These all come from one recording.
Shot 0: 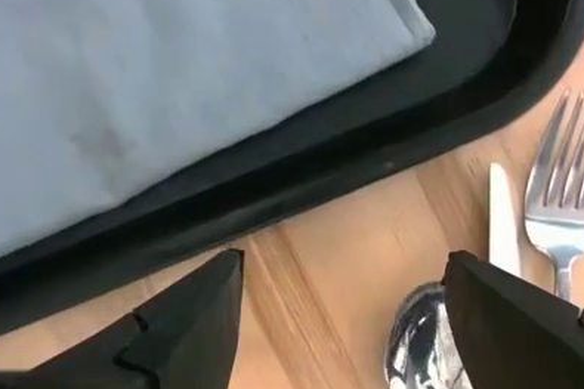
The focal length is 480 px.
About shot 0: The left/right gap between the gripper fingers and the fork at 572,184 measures 10 cm right.
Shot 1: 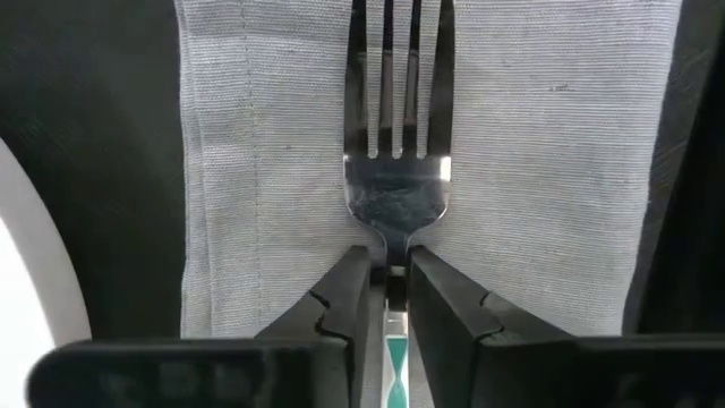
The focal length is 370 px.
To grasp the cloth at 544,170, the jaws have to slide right.
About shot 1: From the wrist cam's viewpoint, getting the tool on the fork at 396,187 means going up.
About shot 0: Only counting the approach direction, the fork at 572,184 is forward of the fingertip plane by 9 cm.
